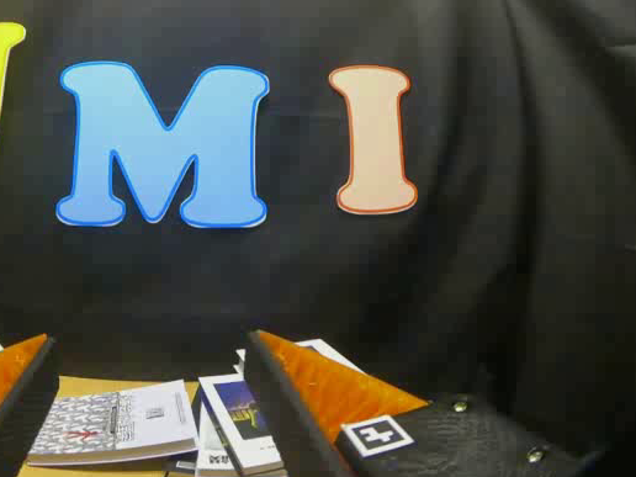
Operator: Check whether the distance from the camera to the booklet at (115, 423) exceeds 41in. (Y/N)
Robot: N.
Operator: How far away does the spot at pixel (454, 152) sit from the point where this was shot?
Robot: Roughly 0.805m.
